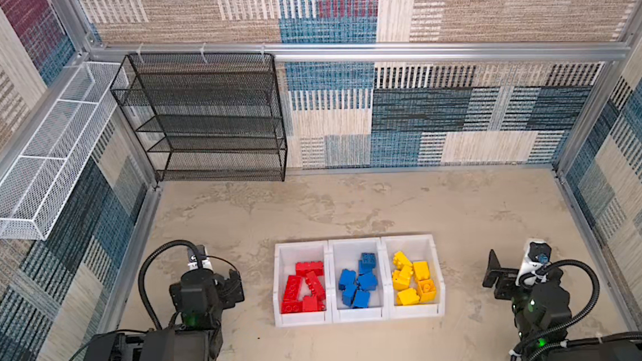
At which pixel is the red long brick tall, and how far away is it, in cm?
(291, 303), 94.2 cm
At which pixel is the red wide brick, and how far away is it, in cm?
(303, 268), 99.5 cm
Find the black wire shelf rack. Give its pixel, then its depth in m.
(198, 117), 1.118 m
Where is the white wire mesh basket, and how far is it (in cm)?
(28, 203), 71.3 cm
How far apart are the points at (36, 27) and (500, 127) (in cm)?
107.6
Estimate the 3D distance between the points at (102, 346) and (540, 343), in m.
0.66
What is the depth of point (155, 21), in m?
0.91
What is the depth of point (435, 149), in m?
1.23
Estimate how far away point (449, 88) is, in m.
1.08
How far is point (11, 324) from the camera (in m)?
0.74
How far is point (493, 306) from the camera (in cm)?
96.0
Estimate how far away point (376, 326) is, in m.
0.94
